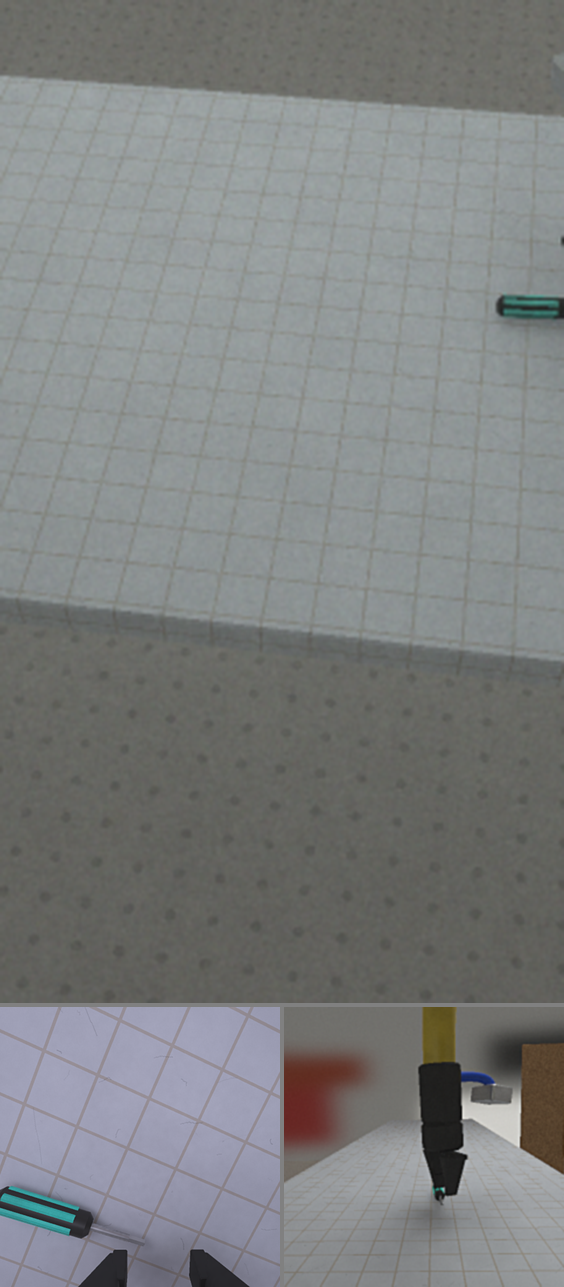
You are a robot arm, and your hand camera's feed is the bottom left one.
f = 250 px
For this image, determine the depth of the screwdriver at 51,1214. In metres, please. About 0.14 m from the camera.
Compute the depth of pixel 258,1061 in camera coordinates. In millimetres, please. 140 mm or so.
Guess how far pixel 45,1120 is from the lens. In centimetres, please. Around 14 cm.
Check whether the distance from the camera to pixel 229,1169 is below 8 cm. no
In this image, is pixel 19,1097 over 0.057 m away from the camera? yes
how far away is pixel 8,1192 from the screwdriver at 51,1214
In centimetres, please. 3 cm
